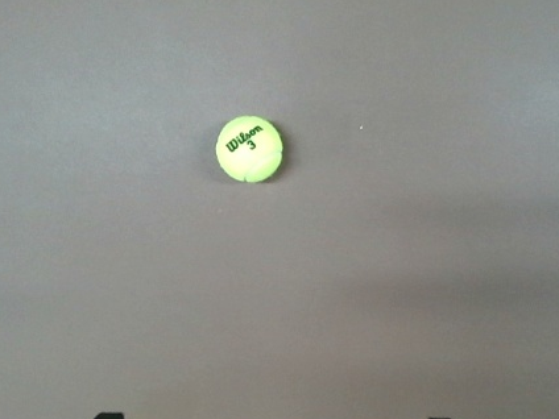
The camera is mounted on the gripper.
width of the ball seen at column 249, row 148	6.6 cm
